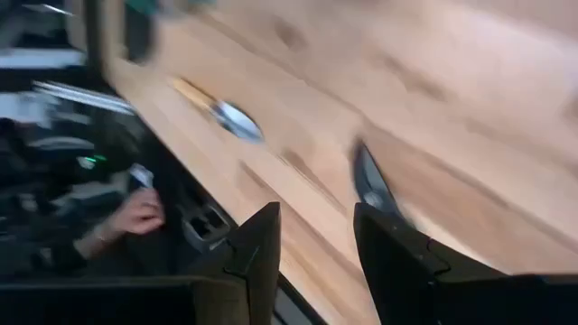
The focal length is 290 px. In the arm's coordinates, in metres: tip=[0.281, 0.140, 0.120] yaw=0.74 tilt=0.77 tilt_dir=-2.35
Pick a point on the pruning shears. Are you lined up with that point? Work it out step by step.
Pruning shears: at (372, 181)
Spot straight below the gripper: (448, 136)
Gap right in the image: about -0.049 m
Gap up in the image: about -0.050 m
Image right, in the arm's axes = (cos(yaw), sin(yaw)) = (cos(0.74), sin(0.74)) = (0.738, 0.674)
Image up, in the arm's axes = (-sin(yaw), cos(yaw)) = (-0.674, 0.738)
Move = gap right * image right + gap up * image up = -0.049 * (0.738, 0.674) + (-0.050) * (-0.674, 0.738) = (-0.002, -0.070) m
Target = tip + move = (0.281, 0.140) + (-0.002, -0.070) = (0.279, 0.070) m
Length of the move = sqrt((-0.002)^2 + (-0.070)^2) = 0.070 m
Lined up (within 0.02 m)? 0.070 >= 0.02, so no
